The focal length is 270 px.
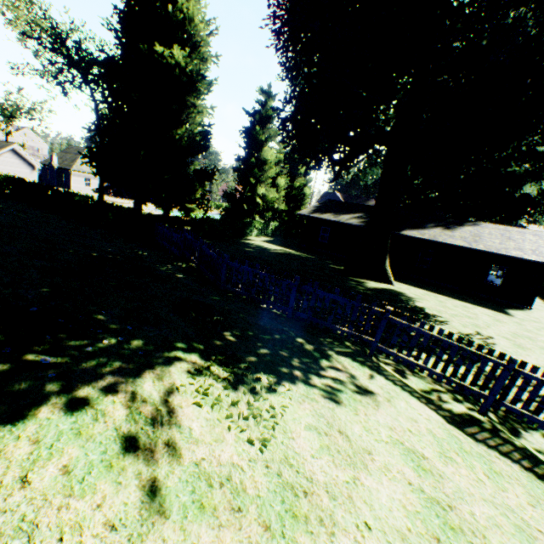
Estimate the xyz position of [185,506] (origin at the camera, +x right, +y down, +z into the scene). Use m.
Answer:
(-0.76, 2.05, 2.38)

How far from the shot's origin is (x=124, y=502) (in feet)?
7.42

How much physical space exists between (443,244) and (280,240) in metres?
16.5

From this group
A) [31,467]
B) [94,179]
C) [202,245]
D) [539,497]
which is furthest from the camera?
[94,179]

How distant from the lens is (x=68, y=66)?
23.4 m

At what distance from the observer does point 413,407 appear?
5.26 meters

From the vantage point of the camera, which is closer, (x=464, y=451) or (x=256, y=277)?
(x=464, y=451)

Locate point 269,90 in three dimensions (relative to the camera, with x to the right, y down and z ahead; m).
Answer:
(-0.23, -19.68, 29.50)

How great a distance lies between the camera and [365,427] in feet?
13.8

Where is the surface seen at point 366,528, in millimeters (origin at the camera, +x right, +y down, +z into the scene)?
(935, 2528, 2684)

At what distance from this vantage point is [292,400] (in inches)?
166

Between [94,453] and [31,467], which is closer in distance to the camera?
[31,467]

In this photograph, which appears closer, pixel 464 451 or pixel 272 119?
pixel 464 451

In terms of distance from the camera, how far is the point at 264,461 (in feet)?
10.1

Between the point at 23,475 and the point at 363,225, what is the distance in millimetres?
26382

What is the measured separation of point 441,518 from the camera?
3145 mm

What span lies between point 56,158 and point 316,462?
62.5 meters

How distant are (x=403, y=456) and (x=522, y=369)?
3.73 m

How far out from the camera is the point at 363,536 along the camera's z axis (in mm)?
2598

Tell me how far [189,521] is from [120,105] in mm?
33356

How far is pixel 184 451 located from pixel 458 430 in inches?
208

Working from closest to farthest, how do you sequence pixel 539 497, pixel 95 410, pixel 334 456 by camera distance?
1. pixel 95 410
2. pixel 334 456
3. pixel 539 497

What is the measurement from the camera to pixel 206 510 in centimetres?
240
